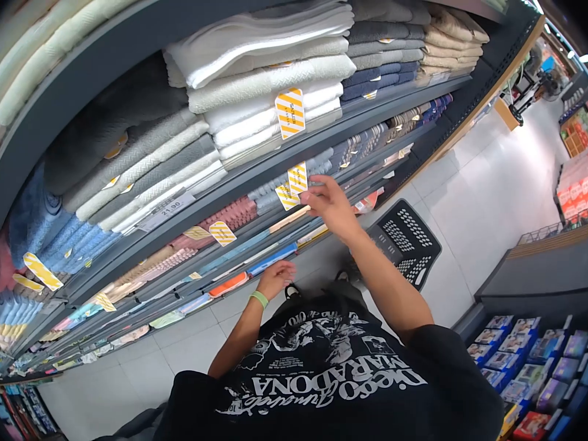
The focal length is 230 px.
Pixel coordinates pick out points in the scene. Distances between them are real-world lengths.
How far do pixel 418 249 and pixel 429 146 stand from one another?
0.643 metres

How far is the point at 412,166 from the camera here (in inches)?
39.15

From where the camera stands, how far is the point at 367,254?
39.0 cm

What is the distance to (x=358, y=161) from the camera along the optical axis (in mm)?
602

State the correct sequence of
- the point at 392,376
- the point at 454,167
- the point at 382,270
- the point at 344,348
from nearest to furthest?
the point at 392,376 < the point at 344,348 < the point at 382,270 < the point at 454,167

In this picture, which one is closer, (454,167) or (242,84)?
(242,84)

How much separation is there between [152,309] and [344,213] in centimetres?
93.8

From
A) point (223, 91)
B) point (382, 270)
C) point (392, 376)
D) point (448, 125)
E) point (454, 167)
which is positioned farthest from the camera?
point (454, 167)

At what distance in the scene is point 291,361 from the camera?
0.323 meters

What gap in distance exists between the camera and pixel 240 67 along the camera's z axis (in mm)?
180

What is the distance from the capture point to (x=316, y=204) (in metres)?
0.413

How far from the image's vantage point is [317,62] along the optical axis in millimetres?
214

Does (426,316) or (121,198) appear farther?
(426,316)

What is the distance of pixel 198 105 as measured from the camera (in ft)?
0.591

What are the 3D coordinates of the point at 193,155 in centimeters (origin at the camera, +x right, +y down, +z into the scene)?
(-12.2, -7.9, 24.8)

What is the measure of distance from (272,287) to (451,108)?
83.0cm

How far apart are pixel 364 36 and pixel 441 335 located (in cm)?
49.8

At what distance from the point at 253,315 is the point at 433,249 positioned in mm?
1016

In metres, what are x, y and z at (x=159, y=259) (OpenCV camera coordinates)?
(-0.295, 0.085, 0.430)

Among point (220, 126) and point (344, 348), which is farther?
point (344, 348)

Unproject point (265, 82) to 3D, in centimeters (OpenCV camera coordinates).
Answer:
(-2.8, -14.2, 20.1)

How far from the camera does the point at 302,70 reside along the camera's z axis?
0.697 ft

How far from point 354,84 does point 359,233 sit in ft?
0.841
